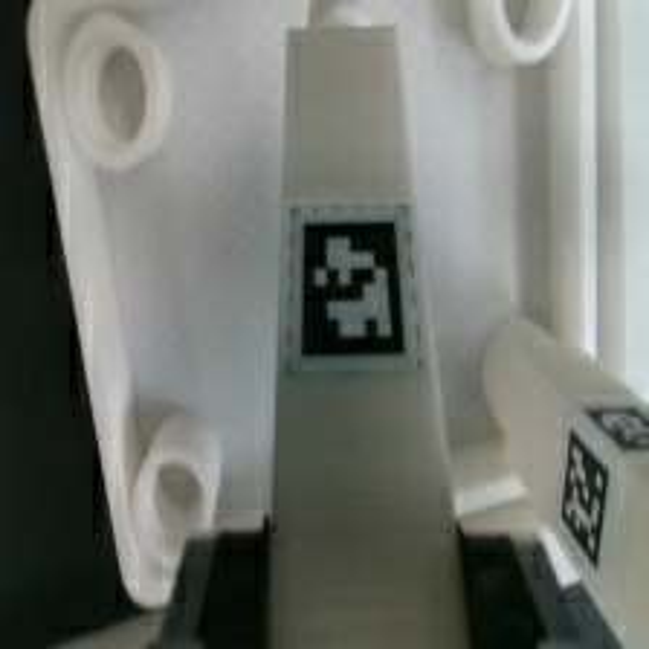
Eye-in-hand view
How far is it from the spot at (68,546) over to the spot at (166,36) in mm? Use a full sentence.
In the real scene, the spot at (68,546) and the spot at (166,36) are separated by 134 millimetres, point to point.
If you measured straight from the spot at (578,273) to the spot at (24,146) with a ruler, what would you get in mm? Use a full sentence.
A straight line from the spot at (578,273) to the spot at (24,146) would be 243 millimetres long.
The spot at (24,146): more than 130 millimetres from the lens or not? (Y/N)
Y
From where this photo was taken, how far away is the spot at (88,609) in mm? Use a full sentence.
The distance between the lens and the spot at (88,609) is 211 millimetres.
How far apart are the spot at (88,609) and the spot at (560,311) in real space, point to point in mm? Use a full sentence.
The Euclidean distance from the spot at (88,609) to the spot at (560,311) measures 235 millimetres.
